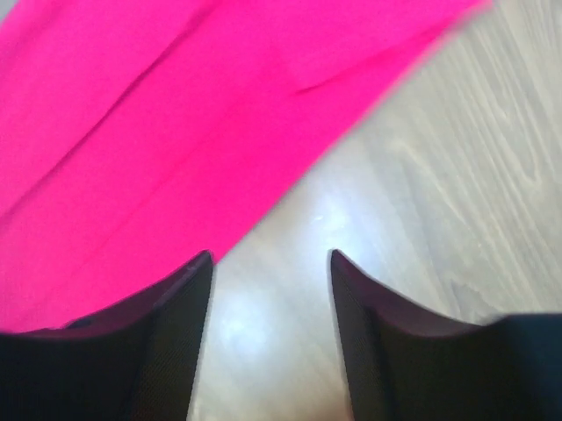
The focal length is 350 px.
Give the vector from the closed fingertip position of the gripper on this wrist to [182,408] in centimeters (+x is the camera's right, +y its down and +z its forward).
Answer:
(-2.5, 4.1, -4.4)

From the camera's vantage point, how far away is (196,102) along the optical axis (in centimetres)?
28.6

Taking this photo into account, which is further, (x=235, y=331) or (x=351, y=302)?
(x=235, y=331)

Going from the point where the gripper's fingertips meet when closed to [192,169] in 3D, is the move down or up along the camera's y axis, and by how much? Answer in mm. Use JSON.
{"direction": "up", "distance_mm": 56}

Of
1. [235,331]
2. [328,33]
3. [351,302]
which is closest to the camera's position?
[351,302]

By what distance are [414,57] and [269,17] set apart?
12.5 cm

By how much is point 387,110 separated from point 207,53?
6.24 inches

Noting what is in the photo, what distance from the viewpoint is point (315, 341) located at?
1.065ft

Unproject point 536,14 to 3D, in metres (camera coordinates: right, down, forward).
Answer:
(0.214, -0.168, 0.289)

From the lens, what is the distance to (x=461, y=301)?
324 millimetres

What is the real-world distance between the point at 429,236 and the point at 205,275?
0.791 ft

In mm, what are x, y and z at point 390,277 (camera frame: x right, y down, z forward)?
(99, 60, 318)

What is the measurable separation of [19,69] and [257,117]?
198 millimetres

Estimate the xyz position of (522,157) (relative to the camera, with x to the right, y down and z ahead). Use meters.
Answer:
(0.214, -0.049, 0.306)

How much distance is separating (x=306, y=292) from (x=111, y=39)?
27.1 centimetres

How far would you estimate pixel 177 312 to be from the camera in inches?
3.99

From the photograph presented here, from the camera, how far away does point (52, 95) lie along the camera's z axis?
283 millimetres

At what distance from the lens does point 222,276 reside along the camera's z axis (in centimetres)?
31.3

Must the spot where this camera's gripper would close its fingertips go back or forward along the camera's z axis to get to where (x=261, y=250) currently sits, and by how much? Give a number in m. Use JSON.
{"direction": "forward", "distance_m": 0.161}

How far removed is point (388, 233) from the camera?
0.31 metres

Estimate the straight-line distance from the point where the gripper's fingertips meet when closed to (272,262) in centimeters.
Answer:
16.5

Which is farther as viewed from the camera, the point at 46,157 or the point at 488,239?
the point at 488,239

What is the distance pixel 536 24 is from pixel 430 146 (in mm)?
133

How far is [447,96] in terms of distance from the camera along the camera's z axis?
0.972ft

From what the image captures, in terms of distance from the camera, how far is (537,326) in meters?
0.03

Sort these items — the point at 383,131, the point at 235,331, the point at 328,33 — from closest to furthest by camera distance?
1. the point at 328,33
2. the point at 383,131
3. the point at 235,331

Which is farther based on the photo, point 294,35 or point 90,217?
point 90,217
